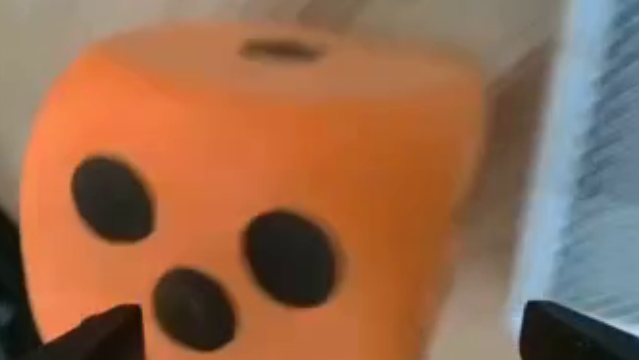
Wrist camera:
Prompt: How far ahead, along the approach direction, is the orange die seen at (249, 228) from the gripper fingers?
Response: approximately 8mm

Prompt: Relative to the gripper's current aim, how far over and up or down is the orange die seen at (249, 228)?
Response: 14mm left and 14mm up

